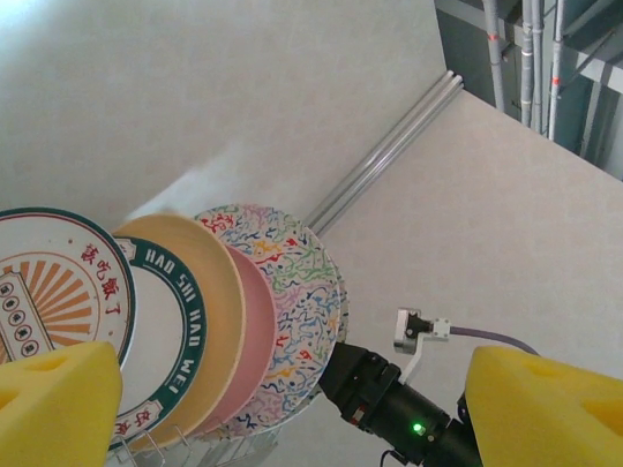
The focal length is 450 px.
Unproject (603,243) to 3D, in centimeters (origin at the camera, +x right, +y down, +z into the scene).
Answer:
(43.4, 1.5, 68.7)

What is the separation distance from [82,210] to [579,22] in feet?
10.298

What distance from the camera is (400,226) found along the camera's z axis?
2.717 ft

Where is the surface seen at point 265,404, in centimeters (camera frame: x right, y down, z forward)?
(-4.4, 16.3, 43.0)

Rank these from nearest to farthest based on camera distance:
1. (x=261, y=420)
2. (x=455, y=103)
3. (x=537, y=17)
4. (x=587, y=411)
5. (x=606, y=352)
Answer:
(x=587, y=411) < (x=261, y=420) < (x=606, y=352) < (x=455, y=103) < (x=537, y=17)

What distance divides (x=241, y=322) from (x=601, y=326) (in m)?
0.561

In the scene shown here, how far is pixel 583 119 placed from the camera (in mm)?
3578

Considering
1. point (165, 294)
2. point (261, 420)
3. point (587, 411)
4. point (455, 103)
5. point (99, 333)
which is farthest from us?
point (455, 103)

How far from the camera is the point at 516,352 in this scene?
3.46 inches

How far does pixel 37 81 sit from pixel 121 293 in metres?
0.255

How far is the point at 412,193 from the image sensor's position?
83.8 centimetres

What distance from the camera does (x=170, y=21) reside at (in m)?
0.452

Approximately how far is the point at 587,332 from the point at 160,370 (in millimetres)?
599

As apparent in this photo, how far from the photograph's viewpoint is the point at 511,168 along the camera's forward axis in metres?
0.777

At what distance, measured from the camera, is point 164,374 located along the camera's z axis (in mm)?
355

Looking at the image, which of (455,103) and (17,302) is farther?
(455,103)

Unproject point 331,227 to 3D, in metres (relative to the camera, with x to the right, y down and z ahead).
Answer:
(0.039, -0.012, 0.885)

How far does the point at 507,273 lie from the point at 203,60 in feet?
1.816

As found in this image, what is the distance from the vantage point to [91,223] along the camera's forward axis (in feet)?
1.047

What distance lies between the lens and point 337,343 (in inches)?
17.60

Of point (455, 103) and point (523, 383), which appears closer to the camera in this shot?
point (523, 383)

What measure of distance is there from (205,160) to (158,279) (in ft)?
0.859

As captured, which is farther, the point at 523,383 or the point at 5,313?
the point at 5,313
